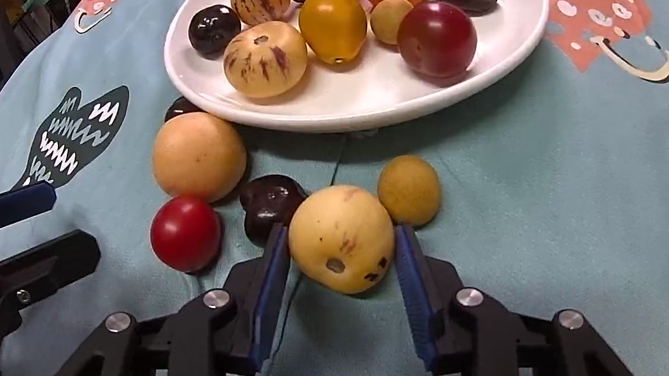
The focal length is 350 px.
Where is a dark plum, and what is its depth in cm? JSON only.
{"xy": [271, 203], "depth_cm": 13.2}
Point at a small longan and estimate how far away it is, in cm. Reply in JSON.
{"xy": [408, 190], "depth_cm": 12.7}
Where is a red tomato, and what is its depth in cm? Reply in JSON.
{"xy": [185, 232], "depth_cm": 12.7}
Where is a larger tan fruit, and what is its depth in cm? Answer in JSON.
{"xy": [199, 157], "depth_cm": 14.1}
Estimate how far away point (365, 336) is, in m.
0.114
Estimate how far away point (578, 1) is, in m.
0.205
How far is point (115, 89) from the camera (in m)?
0.246
